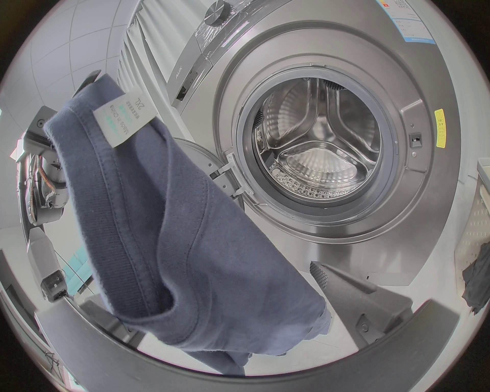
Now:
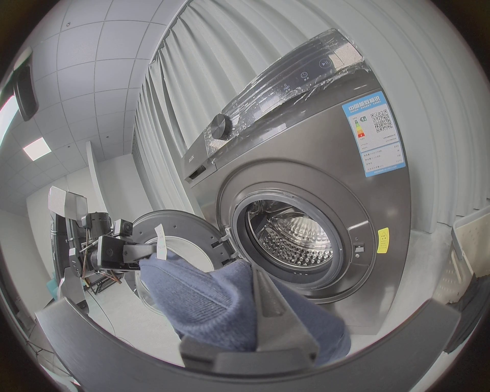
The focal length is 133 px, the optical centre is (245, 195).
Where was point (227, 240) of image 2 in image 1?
[229, 170]
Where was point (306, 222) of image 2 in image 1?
[320, 155]
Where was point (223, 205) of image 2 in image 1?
[223, 119]
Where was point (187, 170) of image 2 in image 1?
[174, 90]
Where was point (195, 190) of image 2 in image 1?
[185, 114]
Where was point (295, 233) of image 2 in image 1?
[309, 170]
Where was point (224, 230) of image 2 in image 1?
[225, 158]
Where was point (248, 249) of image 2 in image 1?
[260, 181]
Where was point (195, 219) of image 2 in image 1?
[186, 144]
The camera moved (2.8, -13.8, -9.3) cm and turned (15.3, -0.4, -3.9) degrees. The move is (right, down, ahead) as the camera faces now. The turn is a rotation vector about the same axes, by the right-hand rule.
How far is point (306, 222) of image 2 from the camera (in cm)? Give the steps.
Same point in image 1: (320, 155)
Lens distortion: too large to triangulate
Depth by eye ~ 59.2 cm
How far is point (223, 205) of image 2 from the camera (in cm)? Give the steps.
Same point in image 1: (223, 119)
Lens distortion: too large to triangulate
Depth by eye ~ 42.9 cm
